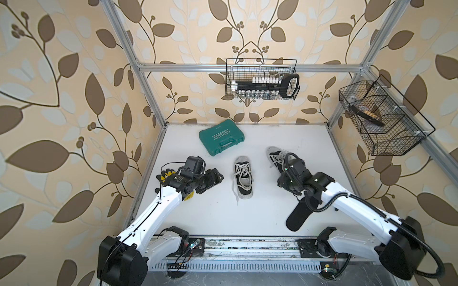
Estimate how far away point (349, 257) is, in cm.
71.5
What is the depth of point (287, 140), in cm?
114.0
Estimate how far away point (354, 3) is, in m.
0.742
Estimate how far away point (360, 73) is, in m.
0.933
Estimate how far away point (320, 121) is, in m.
1.256
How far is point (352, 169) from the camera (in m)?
1.047
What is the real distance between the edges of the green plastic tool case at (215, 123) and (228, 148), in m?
0.193
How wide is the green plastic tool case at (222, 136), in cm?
24.6
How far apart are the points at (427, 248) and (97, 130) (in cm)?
104.7
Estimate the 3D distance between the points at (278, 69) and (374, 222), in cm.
76.7
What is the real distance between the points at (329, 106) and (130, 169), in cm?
123.8
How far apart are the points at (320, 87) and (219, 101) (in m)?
0.611
